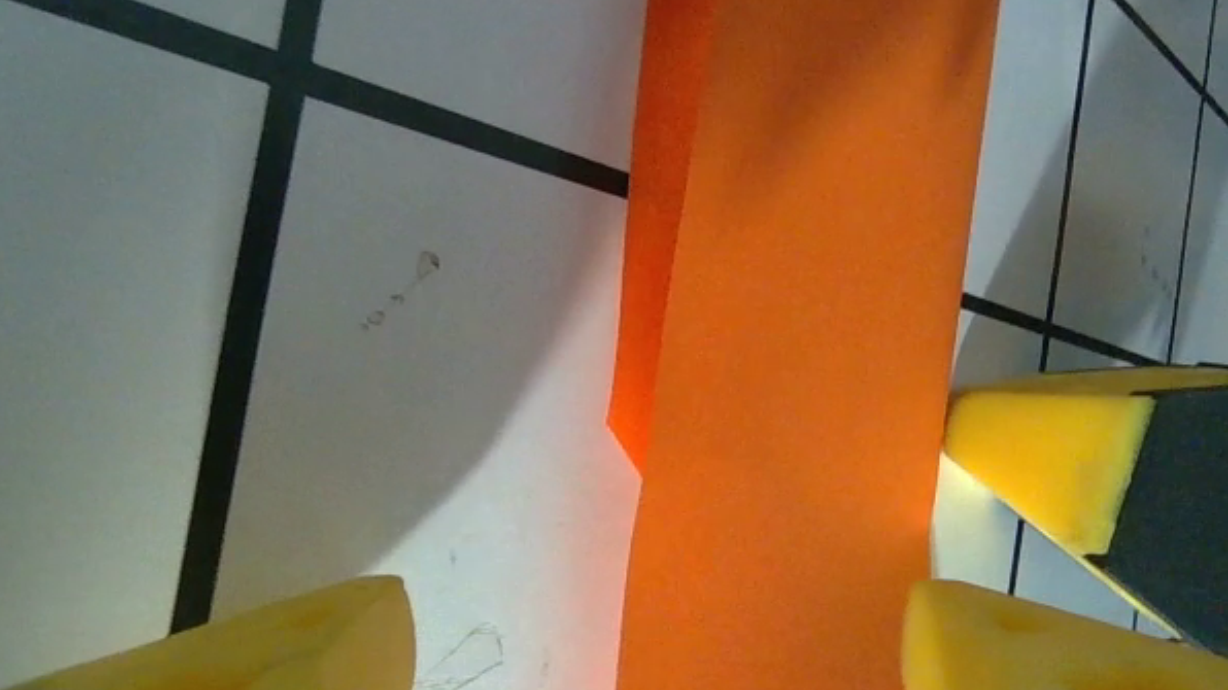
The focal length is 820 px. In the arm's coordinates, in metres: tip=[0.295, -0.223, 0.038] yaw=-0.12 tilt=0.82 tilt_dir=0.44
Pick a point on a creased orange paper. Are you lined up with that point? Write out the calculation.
Creased orange paper: pixel (823, 13)
Where the gripper would land if lowered straight down: (518, 554)
Error right in the picture ≈ 0.052 m
Error up in the picture ≈ 0.082 m
Picture right, in the arm's axes = (cos(yaw), sin(yaw)) = (cos(-0.12), sin(-0.12)) = (0.993, -0.120)
Picture up, in the arm's axes = (-sin(yaw), cos(yaw)) = (0.120, 0.993)
Move = error right × picture right + error up × picture up = 0.052 × (0.993, -0.120) + 0.082 × (0.120, 0.993) = (0.061, 0.075) m
Target = tip + move = (0.295, -0.223) + (0.061, 0.075) = (0.356, -0.148) m
Distance to move = √(0.061² + 0.075²) = 0.097 m
Lined up (within 0.02 m)? 0.097 ≥ 0.02, so no
